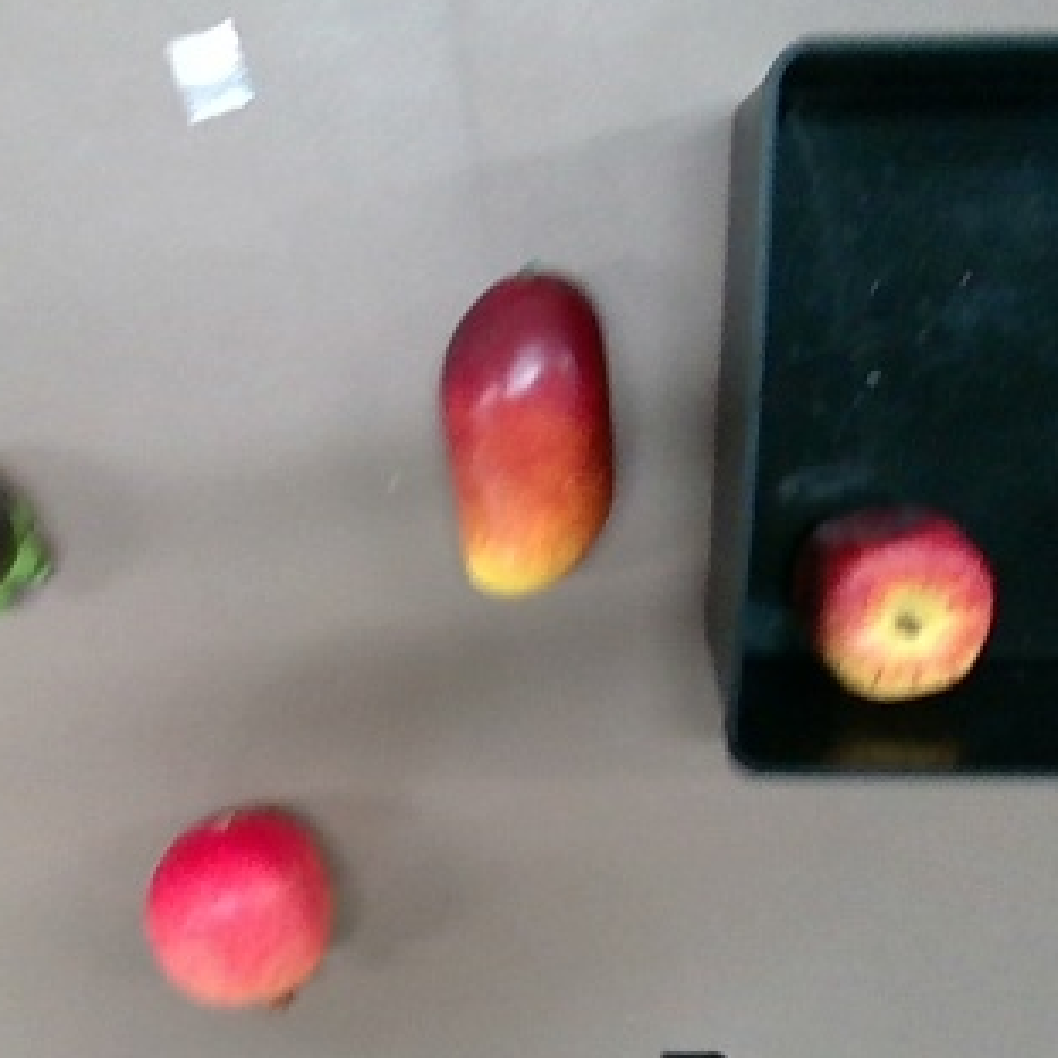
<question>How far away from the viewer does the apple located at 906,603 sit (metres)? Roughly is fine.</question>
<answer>0.47 m.</answer>
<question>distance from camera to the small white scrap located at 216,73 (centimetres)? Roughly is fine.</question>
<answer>49 cm.</answer>
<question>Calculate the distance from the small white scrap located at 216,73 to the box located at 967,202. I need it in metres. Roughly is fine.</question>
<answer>0.28 m.</answer>
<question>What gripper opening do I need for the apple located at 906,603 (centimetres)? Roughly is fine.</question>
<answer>6 cm.</answer>
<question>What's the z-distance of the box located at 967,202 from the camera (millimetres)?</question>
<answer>489 mm.</answer>
